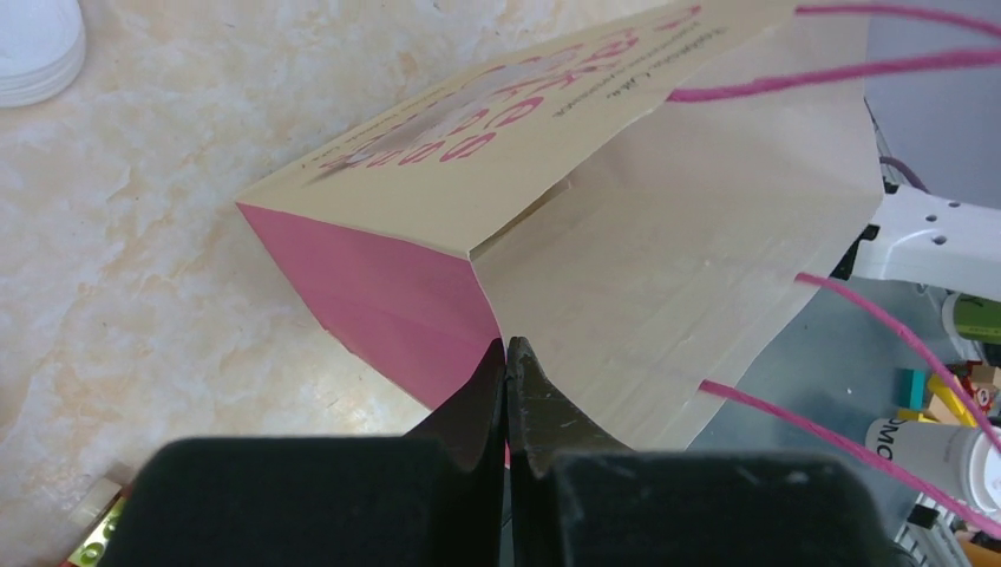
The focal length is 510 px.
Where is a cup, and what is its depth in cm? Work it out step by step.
Position in the image: (947, 454)
Edges: (928, 481), (955, 426)
Size in the image = √((955 - 928)² + (481 - 426)²) = 61 px
Actual size ≈ 6.8 cm
Depth = focal length × actual size / size in the image = 510 × 6.8 / 61 = 56.9 cm
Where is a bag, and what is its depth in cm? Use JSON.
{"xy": [554, 209], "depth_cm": 38.1}
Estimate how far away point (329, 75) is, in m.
0.382
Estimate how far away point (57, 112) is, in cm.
31.3
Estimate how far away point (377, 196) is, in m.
0.180
